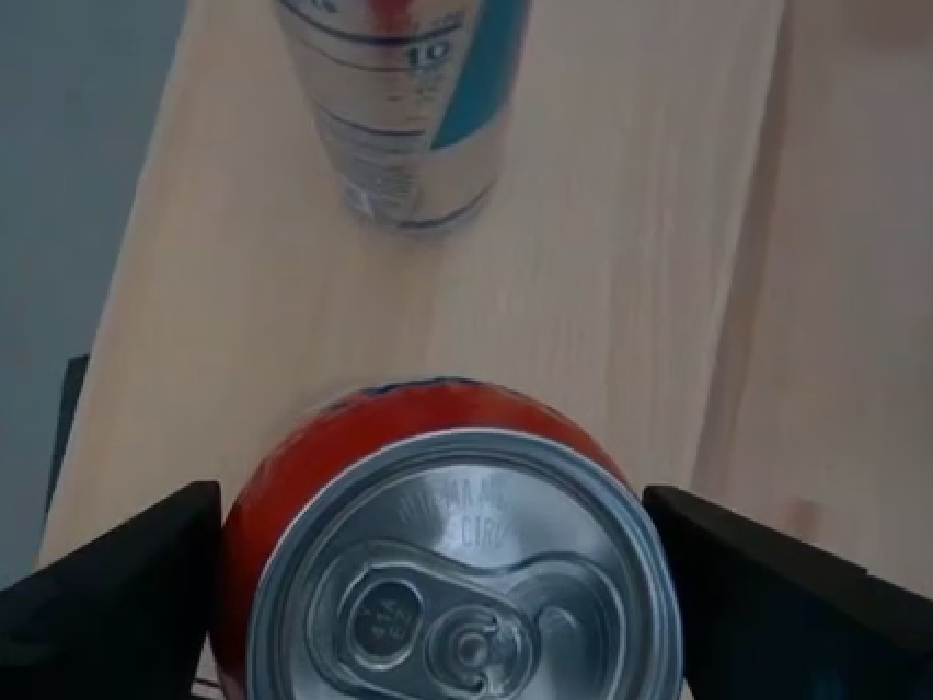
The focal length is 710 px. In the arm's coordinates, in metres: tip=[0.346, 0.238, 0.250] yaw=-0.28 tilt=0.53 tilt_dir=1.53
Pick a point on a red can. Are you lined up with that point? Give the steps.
Red can: pixel (445, 635)
Going straight down, the gripper lands at: (451, 524)
Gap right in the picture: about 0.000 m
Gap up in the picture: about -0.014 m
Picture right, in the arm's axes = (cos(yaw), sin(yaw)) = (cos(-0.28), sin(-0.28)) = (0.961, -0.276)
Picture up, in the arm's axes = (-sin(yaw), cos(yaw)) = (0.276, 0.961)
Move = gap right * picture right + gap up * picture up = 0.000 * (0.961, -0.276) + (-0.014) * (0.276, 0.961) = (-0.004, -0.013) m
Goal = tip + move = (0.346, 0.238) + (-0.004, -0.013) = (0.342, 0.225) m
Length of the move = sqrt((-0.004)^2 + (-0.013)^2) = 0.014 m
Lined up (within 0.02 m)? 0.014 < 0.02, so yes
